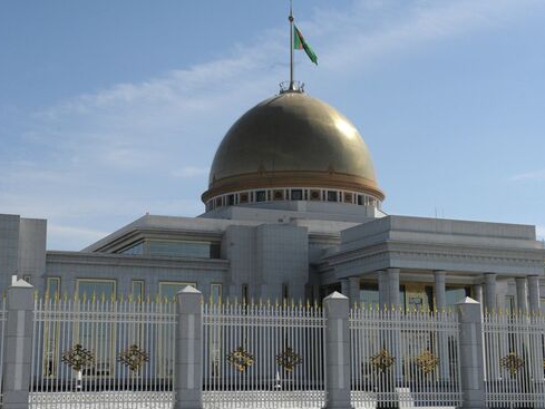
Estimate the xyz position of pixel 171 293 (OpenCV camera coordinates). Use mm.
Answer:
(-5264, 4627, 47698)

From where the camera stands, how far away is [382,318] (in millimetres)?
25642

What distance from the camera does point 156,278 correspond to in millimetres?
47535

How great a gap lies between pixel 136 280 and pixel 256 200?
11.5 metres

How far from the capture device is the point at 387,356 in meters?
27.6

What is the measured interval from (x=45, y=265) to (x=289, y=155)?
17365mm

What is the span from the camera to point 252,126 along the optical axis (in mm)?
57459

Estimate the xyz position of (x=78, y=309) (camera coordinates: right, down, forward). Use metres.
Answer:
(-4.55, 2.46, 21.55)

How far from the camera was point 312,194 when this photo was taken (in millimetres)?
55309

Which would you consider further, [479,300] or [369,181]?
[369,181]

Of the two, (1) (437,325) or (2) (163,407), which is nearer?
(2) (163,407)

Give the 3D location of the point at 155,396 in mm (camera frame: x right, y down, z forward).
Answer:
(-2864, 4691, 22487)

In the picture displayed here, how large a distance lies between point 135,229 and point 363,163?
15.8 meters

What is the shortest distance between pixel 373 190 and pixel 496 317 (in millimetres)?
30504

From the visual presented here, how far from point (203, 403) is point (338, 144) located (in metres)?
35.3

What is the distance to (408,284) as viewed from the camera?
48107 millimetres

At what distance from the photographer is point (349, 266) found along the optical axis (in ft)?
151

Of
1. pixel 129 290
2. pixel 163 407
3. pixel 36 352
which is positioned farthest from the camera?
pixel 129 290

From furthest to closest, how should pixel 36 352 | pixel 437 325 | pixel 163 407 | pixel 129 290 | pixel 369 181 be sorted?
pixel 369 181 → pixel 129 290 → pixel 36 352 → pixel 437 325 → pixel 163 407

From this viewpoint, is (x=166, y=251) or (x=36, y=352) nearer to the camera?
(x=36, y=352)

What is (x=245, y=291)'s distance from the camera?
48.9m

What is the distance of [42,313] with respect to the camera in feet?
71.3

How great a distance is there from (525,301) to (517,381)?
734 inches
